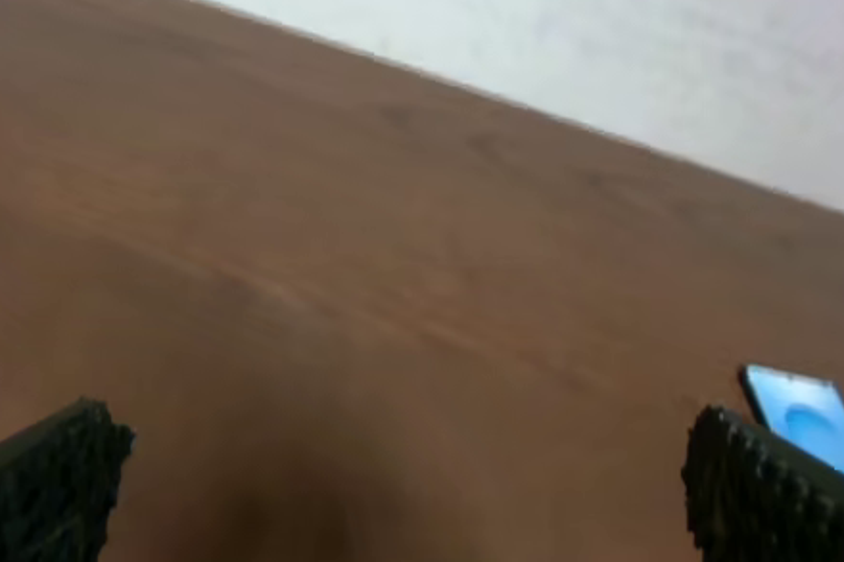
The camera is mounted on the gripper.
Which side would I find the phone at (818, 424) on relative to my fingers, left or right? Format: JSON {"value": "right"}
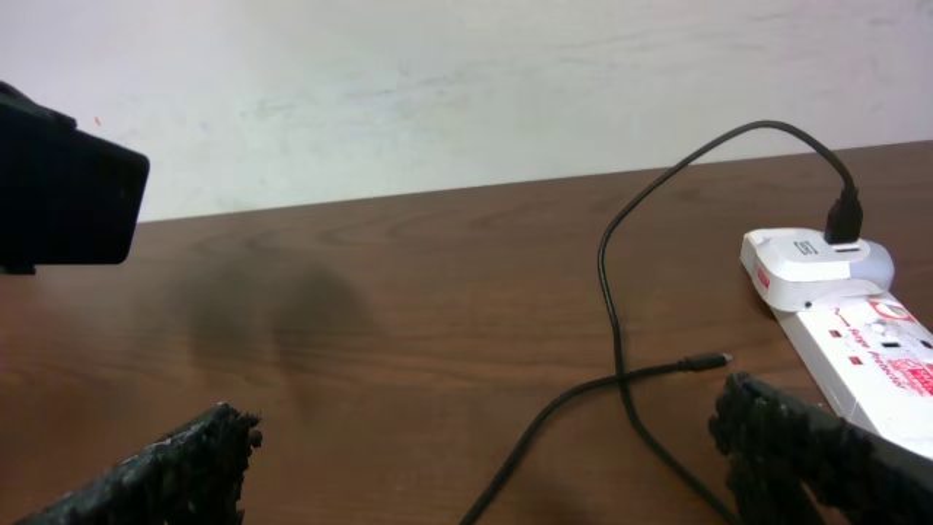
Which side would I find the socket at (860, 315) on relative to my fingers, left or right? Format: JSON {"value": "right"}
